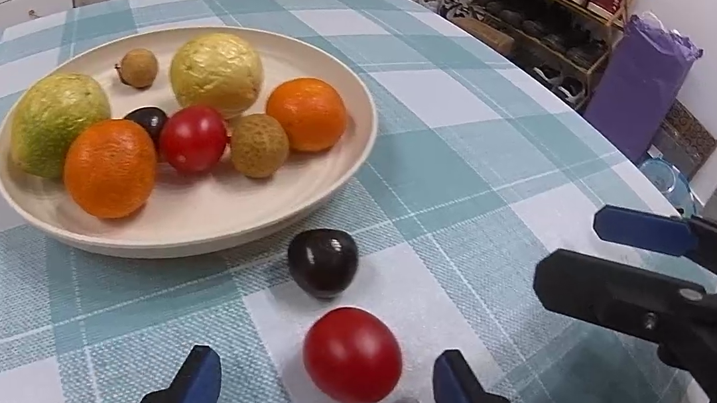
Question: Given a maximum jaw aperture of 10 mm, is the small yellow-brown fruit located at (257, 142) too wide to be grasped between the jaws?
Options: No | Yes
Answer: Yes

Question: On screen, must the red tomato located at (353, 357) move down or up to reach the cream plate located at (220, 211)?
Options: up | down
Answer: up

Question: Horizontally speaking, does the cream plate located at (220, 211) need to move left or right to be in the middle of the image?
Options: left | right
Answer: right

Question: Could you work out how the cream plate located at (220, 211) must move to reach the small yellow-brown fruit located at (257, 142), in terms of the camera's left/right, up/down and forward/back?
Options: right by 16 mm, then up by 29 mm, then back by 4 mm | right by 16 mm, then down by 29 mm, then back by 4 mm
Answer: right by 16 mm, then up by 29 mm, then back by 4 mm

